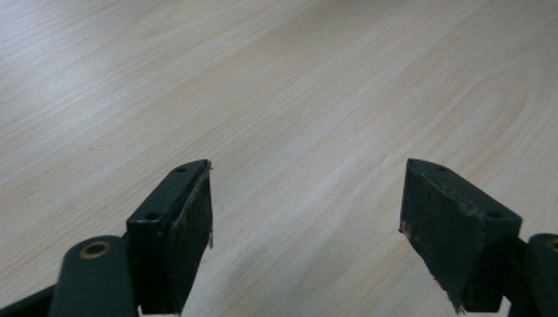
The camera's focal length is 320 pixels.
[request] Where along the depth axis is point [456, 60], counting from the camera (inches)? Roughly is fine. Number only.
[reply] 8
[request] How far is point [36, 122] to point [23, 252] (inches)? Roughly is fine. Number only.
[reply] 3
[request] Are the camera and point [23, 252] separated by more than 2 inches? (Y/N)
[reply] Y
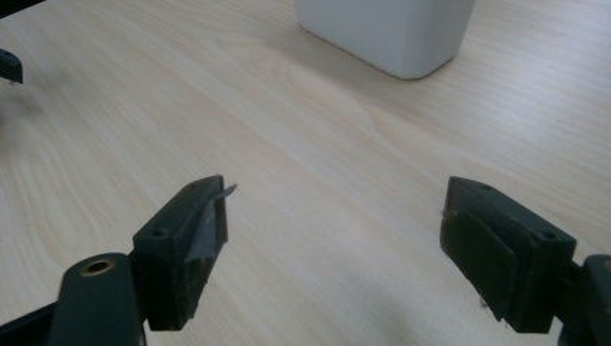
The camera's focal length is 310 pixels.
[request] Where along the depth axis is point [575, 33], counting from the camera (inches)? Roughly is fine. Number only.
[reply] 10
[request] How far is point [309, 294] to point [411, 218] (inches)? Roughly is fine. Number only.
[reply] 3
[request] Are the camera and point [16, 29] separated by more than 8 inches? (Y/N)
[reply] Y
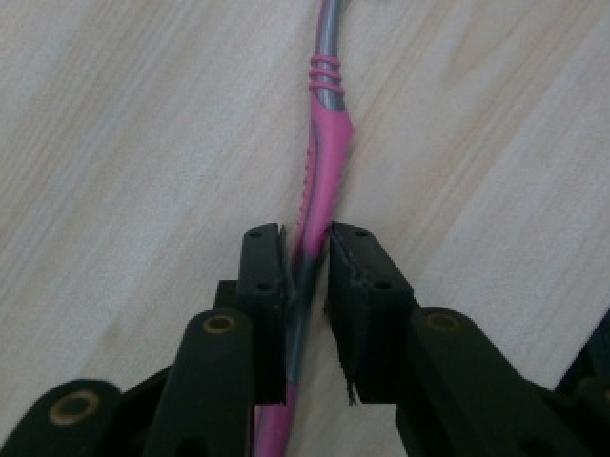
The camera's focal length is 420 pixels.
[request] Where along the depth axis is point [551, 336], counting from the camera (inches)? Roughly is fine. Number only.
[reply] 5
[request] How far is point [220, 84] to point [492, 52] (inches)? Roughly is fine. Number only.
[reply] 3
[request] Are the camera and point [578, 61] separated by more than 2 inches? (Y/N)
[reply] Y
